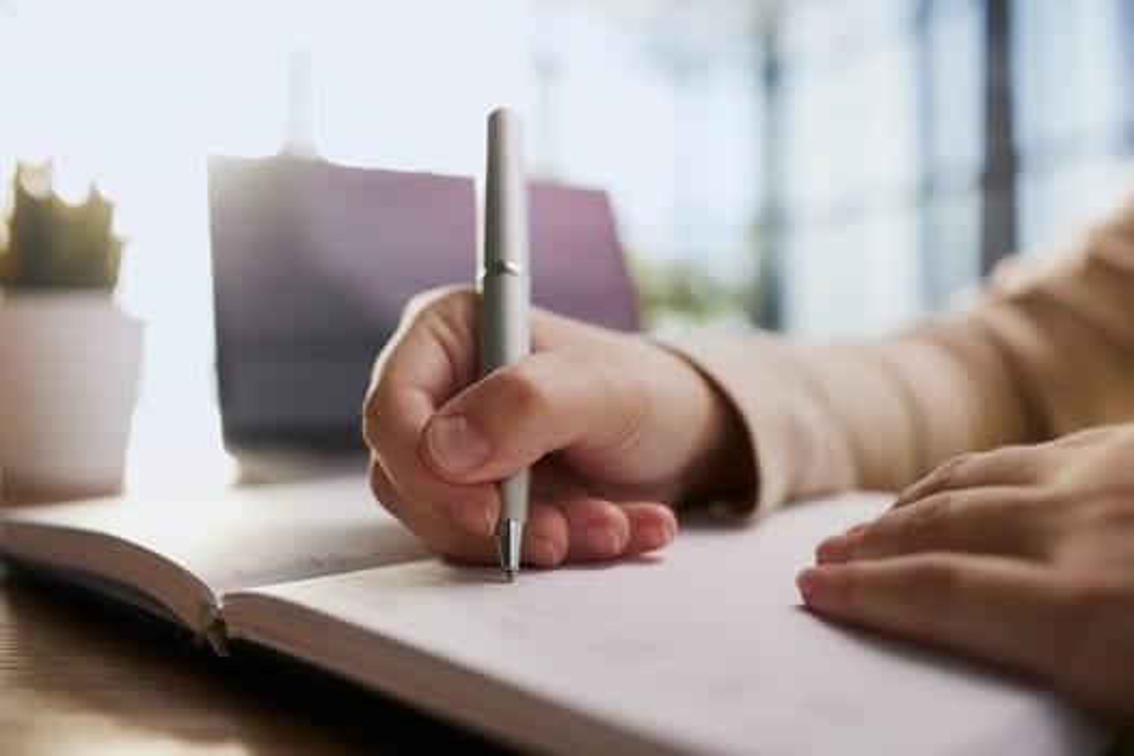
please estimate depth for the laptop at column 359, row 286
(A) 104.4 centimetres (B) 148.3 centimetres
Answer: A
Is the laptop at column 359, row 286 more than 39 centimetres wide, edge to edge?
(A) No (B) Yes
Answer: A
